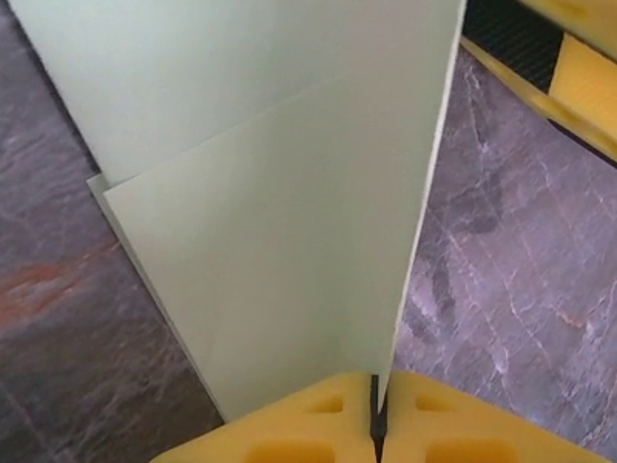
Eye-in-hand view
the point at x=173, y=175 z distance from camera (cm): 8.5
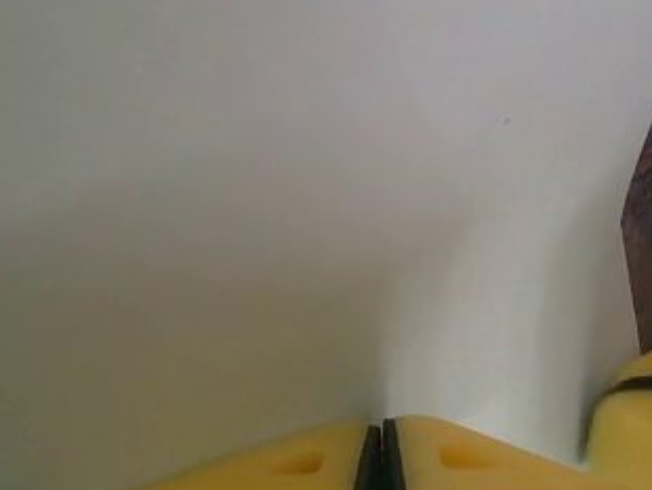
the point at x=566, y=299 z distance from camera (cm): 11.0
